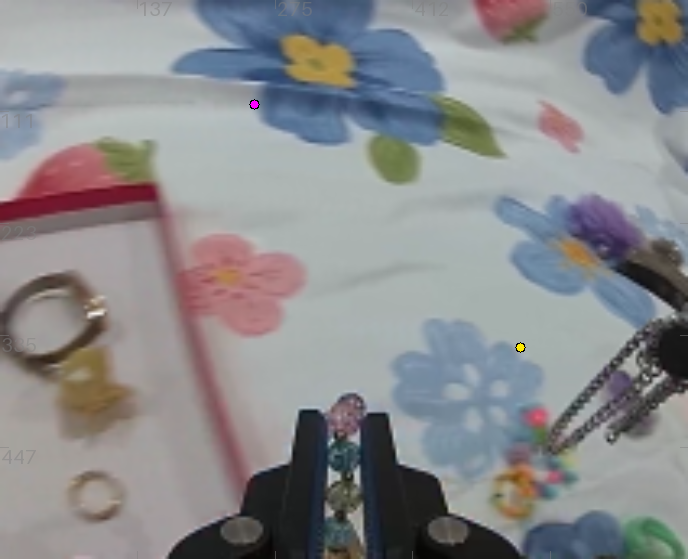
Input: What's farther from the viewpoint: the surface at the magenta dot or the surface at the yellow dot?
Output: The surface at the magenta dot.
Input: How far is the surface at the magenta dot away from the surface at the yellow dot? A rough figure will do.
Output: About 29 cm.
